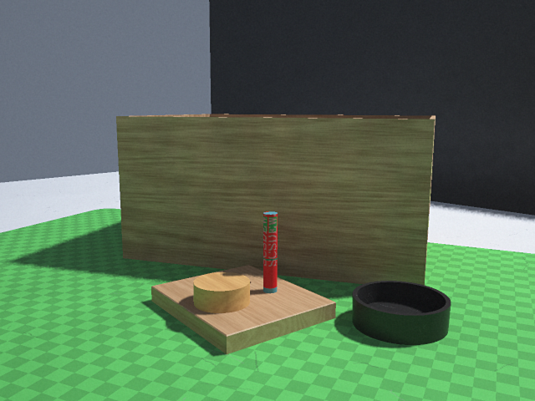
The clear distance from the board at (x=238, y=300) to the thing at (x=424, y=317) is 1 cm.
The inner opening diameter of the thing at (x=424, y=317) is 5 cm.
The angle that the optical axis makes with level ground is 10°.
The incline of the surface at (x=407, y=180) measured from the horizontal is 90°.
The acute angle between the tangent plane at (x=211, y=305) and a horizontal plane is 90°.
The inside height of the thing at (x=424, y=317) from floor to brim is 1 cm.
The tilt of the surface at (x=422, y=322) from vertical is 1°.
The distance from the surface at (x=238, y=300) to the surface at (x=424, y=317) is 9 cm.
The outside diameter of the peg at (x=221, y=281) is 3 cm.
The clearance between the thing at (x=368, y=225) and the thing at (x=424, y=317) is 3 cm.
